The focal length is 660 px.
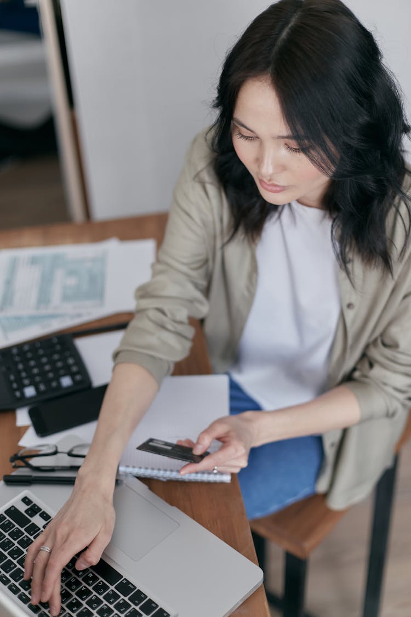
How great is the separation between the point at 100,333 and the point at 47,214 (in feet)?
6.11

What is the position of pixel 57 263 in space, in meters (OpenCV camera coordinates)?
(-0.29, -0.09, 1.27)

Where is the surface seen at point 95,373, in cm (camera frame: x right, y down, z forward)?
(-17, 10, 102)

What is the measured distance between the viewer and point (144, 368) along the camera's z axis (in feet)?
3.06

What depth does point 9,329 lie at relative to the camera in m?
1.11

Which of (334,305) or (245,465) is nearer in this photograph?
(245,465)

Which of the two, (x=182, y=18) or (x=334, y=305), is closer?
(x=334, y=305)

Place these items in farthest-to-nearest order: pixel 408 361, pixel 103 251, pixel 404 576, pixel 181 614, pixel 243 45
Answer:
pixel 404 576
pixel 103 251
pixel 408 361
pixel 243 45
pixel 181 614

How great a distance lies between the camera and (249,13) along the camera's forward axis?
891 mm

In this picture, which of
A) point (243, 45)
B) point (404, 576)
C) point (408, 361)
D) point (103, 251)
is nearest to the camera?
point (243, 45)

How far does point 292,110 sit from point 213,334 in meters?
0.53

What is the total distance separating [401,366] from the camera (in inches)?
39.0

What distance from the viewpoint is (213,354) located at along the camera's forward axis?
47.6 inches

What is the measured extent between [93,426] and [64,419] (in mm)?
41

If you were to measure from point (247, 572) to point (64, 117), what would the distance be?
1.60m

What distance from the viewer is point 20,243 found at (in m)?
1.32

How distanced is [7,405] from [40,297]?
0.96ft

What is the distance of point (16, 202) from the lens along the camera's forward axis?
2.95 metres

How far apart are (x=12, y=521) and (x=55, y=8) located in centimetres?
148

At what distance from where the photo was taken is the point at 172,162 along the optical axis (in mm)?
1728

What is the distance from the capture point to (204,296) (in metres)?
1.09

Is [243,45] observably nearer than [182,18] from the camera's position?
Yes

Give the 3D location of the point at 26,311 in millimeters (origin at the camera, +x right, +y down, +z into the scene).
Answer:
(-312, 6, 1142)
